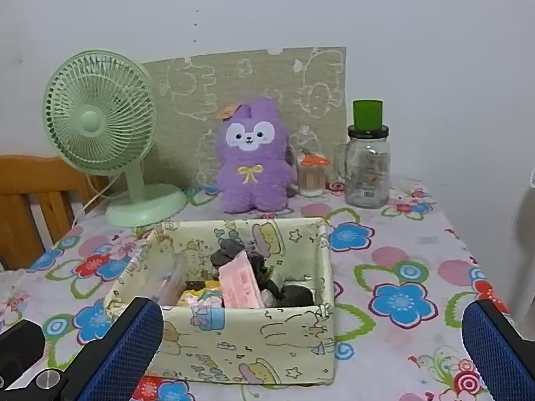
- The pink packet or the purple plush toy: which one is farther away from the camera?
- I think the purple plush toy.
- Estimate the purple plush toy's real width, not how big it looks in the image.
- 4.9 inches or so.
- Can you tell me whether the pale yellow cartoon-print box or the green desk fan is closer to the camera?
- That's the pale yellow cartoon-print box.
